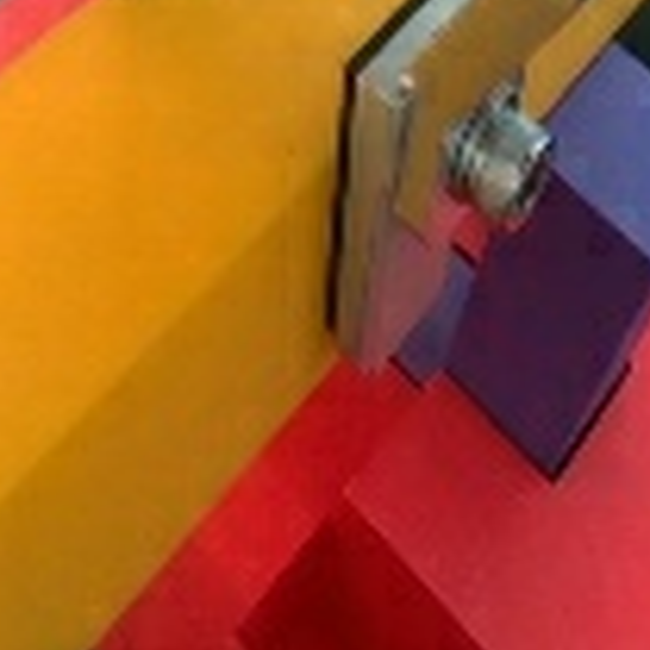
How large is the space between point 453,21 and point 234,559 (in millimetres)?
118

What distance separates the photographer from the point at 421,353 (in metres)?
0.24

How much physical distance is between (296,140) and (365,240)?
1.2 centimetres

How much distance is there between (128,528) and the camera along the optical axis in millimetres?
114

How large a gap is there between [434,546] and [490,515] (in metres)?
0.01

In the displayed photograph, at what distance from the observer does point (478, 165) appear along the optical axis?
4.49 inches

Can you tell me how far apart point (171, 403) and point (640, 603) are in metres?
0.13

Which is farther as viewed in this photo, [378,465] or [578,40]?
[378,465]

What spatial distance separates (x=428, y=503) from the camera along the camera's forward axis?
0.21 meters

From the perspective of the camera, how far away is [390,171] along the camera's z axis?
0.373 feet

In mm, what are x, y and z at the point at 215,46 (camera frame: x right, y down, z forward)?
(-14, -26, 125)

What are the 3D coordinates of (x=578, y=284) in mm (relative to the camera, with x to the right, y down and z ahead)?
(46, -5, 186)

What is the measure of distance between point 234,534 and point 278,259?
0.10 metres

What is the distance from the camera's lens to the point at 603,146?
18.2 cm

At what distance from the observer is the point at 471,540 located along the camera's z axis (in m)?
0.21

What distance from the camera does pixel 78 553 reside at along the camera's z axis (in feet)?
0.35

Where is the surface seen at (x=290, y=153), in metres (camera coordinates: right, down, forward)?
(-0.004, -0.015, 0.117)

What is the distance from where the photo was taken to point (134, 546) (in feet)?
0.39

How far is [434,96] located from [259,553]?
0.12 metres
